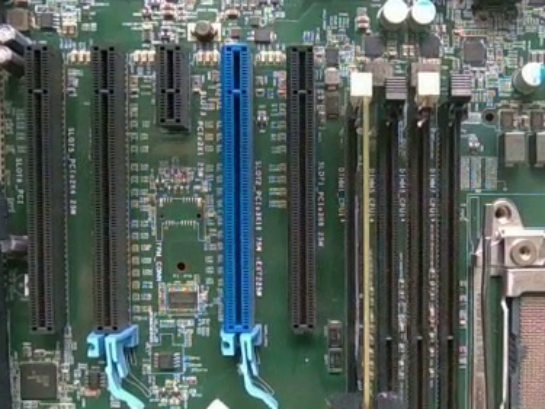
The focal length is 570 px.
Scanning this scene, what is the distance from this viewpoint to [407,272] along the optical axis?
188 mm

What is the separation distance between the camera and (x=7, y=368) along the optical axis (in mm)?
190

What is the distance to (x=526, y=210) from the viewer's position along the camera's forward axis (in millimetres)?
187

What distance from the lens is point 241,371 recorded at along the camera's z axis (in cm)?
17.9

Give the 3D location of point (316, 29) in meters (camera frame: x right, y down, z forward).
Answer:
(0.015, -0.058, 0.192)

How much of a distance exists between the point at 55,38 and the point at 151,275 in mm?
84

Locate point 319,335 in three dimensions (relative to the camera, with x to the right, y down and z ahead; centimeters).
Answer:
(1.6, 4.4, 19.1)

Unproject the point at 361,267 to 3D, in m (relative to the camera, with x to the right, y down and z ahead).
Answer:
(0.030, 0.021, 0.188)

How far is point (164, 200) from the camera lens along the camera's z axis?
0.638 ft

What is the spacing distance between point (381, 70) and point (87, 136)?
0.325ft

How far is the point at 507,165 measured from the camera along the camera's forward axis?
7.30 inches

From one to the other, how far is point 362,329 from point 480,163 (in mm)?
68

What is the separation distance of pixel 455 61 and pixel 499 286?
0.077 meters

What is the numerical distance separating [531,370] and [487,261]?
1.59 inches

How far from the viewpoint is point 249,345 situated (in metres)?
0.178

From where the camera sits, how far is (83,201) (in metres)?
0.196

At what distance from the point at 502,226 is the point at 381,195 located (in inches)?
1.67

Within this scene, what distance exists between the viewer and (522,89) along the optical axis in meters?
0.184
